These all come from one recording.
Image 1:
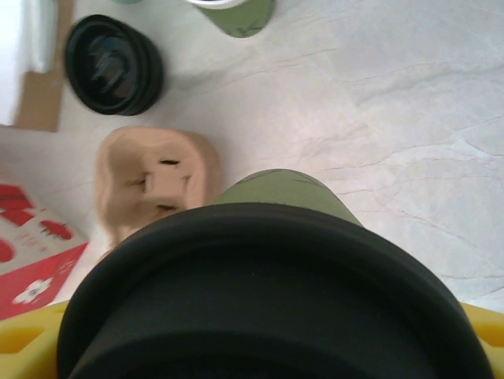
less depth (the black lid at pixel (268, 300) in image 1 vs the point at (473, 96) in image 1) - the black lid at pixel (268, 300) in image 1
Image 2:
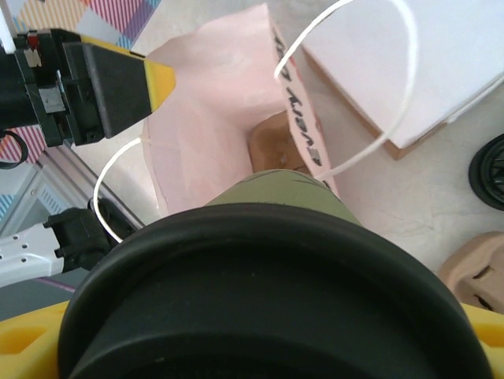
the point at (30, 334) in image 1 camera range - 0.069 metres
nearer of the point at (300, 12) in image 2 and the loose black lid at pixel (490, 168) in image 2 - the loose black lid at pixel (490, 168) in image 2
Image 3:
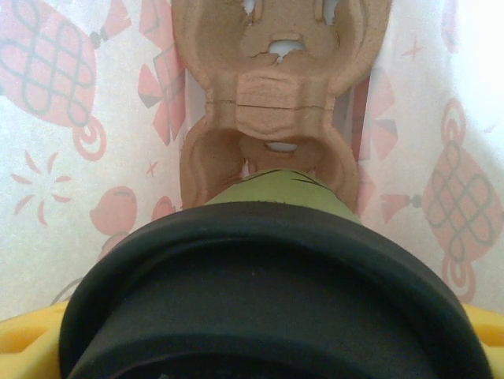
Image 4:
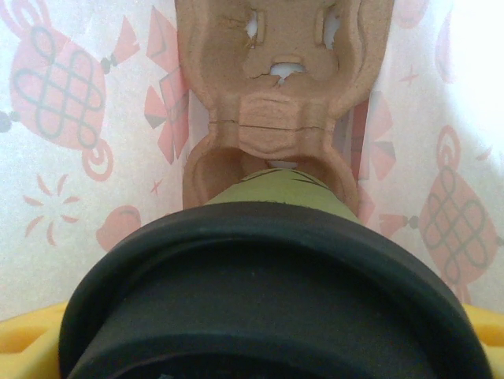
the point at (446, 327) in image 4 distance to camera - 0.055 metres
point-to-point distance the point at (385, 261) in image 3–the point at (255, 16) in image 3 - 0.184 metres
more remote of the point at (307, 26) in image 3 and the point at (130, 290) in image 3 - the point at (307, 26) in image 3
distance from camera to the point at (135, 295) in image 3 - 0.060 metres
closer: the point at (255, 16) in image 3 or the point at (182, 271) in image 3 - the point at (182, 271) in image 3
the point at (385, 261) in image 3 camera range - 0.054 metres
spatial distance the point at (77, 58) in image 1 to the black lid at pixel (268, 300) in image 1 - 0.342 metres
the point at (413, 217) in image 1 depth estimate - 0.306 metres
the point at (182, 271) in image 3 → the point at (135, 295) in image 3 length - 0.011 metres
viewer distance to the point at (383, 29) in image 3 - 0.139 metres
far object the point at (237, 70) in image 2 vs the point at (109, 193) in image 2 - the point at (109, 193) in image 2
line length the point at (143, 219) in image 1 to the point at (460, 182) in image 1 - 0.306 metres
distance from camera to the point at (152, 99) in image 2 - 0.219 metres
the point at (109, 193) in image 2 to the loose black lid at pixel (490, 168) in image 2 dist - 0.592 metres
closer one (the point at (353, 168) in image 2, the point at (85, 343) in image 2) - the point at (85, 343) in image 2
